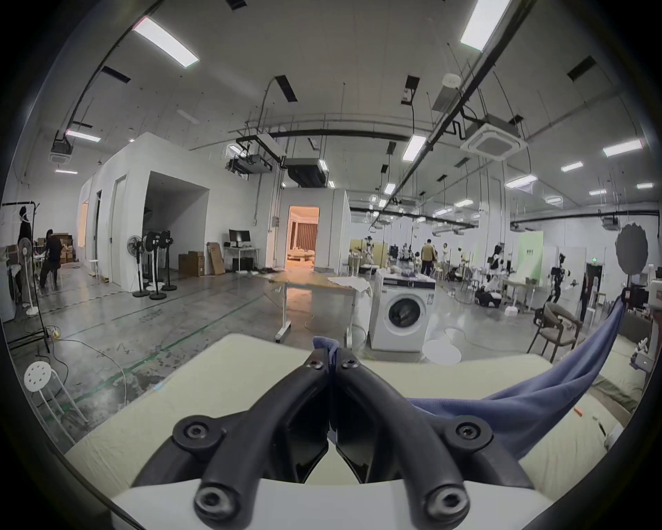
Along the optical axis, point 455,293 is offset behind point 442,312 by 1.80 metres.
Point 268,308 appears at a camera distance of 2.96 metres.
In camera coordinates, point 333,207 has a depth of 6.79 metres.
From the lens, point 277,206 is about 6.68 metres away.
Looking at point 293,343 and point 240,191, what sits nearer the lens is point 293,343.
